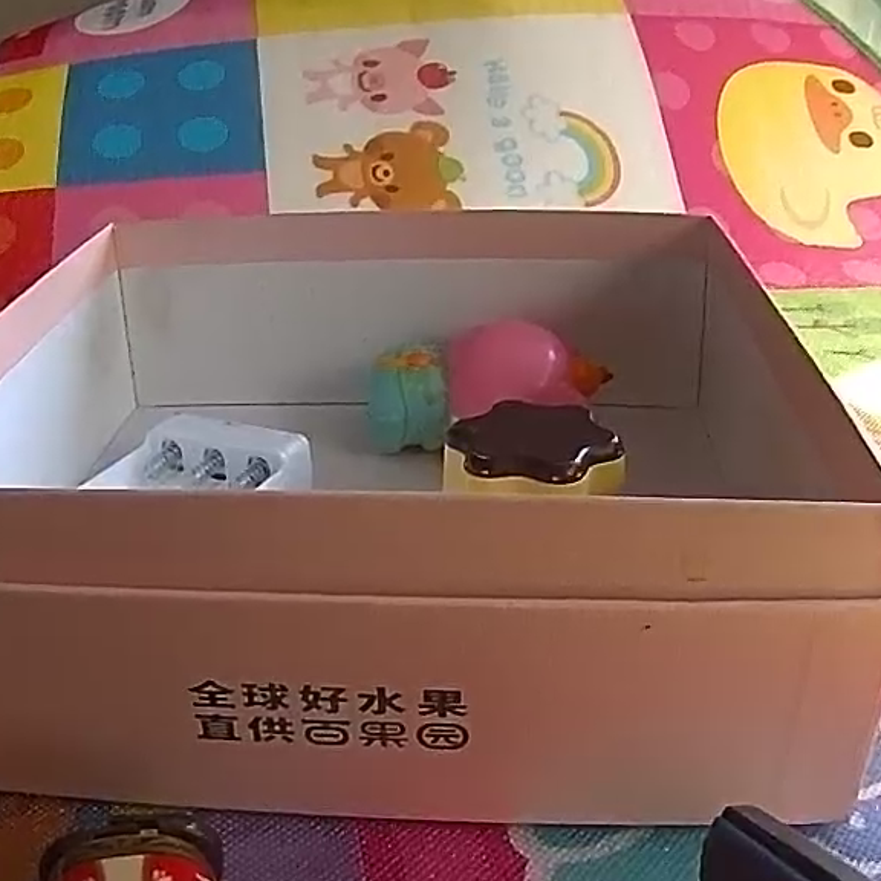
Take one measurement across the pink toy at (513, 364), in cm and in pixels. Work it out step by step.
Real span: about 4.1 cm
Opposite edges: (447, 373), (579, 357)
Apparent span = sqrt((579 - 447)^2 + (373 - 357)^2) = 133 px
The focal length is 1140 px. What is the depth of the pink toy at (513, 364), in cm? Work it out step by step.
Depth = focal length * real span / apparent span = 1140 * 4.1 / 133 = 35.1 cm
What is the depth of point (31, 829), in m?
0.217
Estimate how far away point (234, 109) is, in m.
0.542
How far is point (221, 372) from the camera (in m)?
0.384
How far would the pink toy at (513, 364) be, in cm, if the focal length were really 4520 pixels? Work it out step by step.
Depth = focal length * real span / apparent span = 4520 * 4.1 / 133 = 139.3 cm
